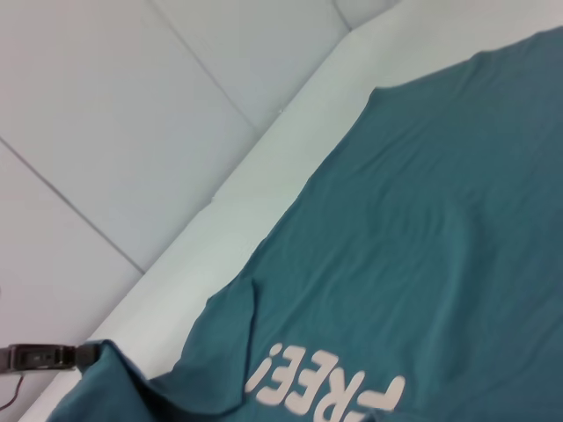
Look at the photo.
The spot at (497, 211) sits 0.438 meters from the camera.
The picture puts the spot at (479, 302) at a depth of 0.374 meters.
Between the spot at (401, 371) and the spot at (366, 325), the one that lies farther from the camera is the spot at (366, 325).
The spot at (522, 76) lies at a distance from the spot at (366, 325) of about 0.339 meters.
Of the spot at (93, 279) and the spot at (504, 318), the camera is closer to the spot at (504, 318).
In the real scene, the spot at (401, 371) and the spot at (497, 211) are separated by 0.158 meters, point to point.
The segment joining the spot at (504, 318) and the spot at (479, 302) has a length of 0.026 meters.
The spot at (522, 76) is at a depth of 0.585 meters.
